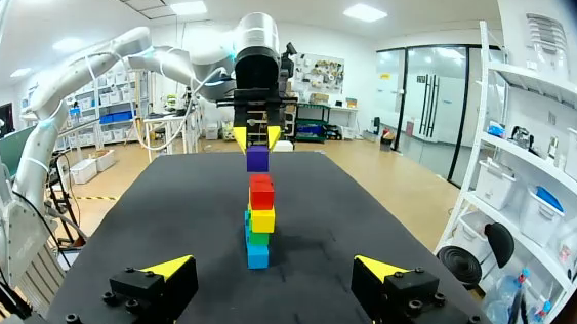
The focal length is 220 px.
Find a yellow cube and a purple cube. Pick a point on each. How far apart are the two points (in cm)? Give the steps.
Yellow cube: pixel (262, 218), depth ≈ 29.4 cm
Purple cube: pixel (258, 152), depth ≈ 29.1 cm
Difference in the image plane ≈ 9.1 cm
Depth difference = 29.4 - 29.1 = 0.3 cm
Distance = sqrt(difference in the image plane^2 + depth difference^2) = sqrt(9.1^2 + 0.3^2) = 9.1 cm
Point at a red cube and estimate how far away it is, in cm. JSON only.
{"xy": [260, 180], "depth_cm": 32.2}
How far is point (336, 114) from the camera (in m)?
4.68
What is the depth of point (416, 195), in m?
2.31
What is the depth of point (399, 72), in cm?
376.3
